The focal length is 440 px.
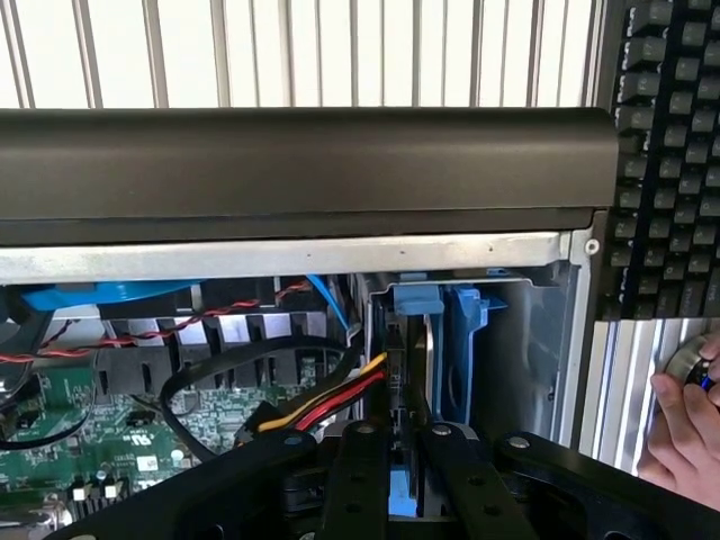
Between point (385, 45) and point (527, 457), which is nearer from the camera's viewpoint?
point (527, 457)

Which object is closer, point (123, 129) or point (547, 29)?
point (123, 129)

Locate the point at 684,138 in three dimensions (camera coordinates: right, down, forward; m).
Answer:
(0.202, -0.085, 0.272)

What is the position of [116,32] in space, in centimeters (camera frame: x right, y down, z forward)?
(-14.8, -14.8, 26.7)

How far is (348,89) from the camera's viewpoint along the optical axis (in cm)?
28.7

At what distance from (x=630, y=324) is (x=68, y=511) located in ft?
1.46

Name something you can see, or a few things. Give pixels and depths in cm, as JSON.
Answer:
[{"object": "keyboard", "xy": [664, 158], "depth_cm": 27.4}, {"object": "disk", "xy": [426, 377], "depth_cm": 16.6}]

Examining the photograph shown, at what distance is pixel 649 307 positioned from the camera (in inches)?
11.80

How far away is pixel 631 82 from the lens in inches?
10.46

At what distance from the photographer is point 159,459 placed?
12.36 inches

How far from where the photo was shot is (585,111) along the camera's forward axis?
0.14m

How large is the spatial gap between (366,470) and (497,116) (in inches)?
4.22

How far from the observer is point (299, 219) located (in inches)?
5.13

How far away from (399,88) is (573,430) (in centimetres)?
22.7

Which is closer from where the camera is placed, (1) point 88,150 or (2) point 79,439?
(1) point 88,150

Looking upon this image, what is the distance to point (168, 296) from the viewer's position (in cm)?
20.2

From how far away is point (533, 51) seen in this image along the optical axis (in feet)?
0.96

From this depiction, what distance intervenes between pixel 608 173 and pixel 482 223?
0.04 metres
